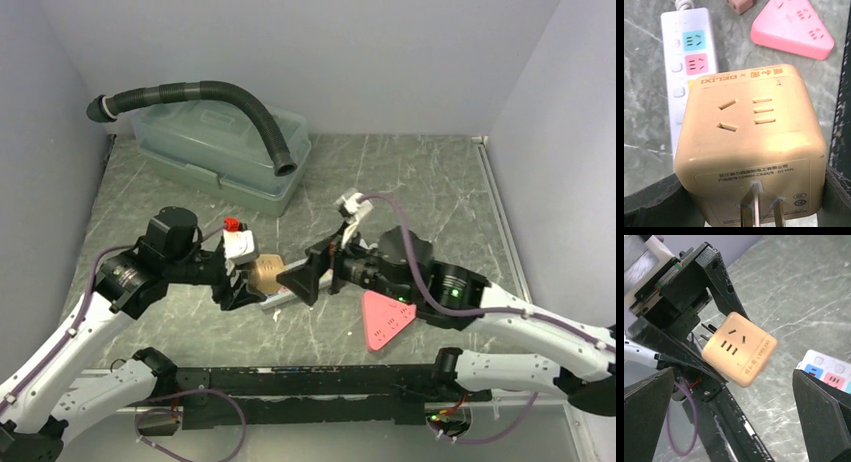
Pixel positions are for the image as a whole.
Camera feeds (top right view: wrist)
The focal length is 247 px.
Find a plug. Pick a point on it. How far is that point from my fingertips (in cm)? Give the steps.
Where the fingertips would meet: at (764, 161), depth ≈ 14.9 cm
Plug: at (753, 137), depth ≈ 8.9 cm
Forward = object depth - fingertip depth = 8.9 - 14.9 = -6.0 cm
Right of the fingertips ≈ -0.2 cm
Down from the fingertips ≈ -1.6 cm
Total distance = √(forward² + right² + down²) = √((-6.0)² + (-0.2)² + (-1.6)²) = 6.2 cm
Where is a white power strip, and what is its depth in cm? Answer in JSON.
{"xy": [687, 46], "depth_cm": 38.6}
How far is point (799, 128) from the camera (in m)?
0.09
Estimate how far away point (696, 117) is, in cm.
9.8
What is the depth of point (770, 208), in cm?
11.0
